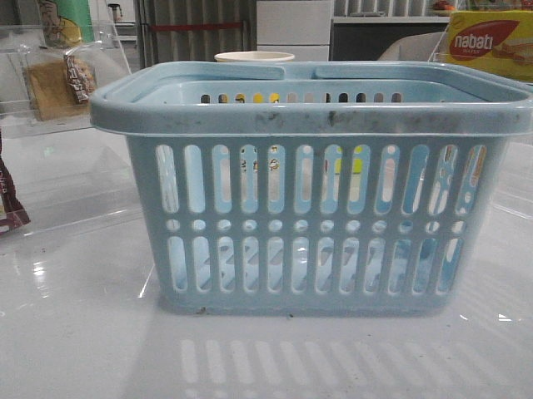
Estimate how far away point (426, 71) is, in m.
0.43
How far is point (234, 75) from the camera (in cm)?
45.2
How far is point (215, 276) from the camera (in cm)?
32.5
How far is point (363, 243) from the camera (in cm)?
30.7
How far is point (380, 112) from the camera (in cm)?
24.4
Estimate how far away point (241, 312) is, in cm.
35.2
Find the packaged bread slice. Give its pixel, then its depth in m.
(61, 76), 0.532 m
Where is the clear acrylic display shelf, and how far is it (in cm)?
(67, 183), 61.6 cm
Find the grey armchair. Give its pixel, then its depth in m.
(425, 46), 1.653 m
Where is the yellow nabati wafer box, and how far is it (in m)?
(496, 41), 0.589 m
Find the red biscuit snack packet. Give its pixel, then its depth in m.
(13, 214), 0.465 m
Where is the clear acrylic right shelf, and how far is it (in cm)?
(441, 47), 65.4 cm
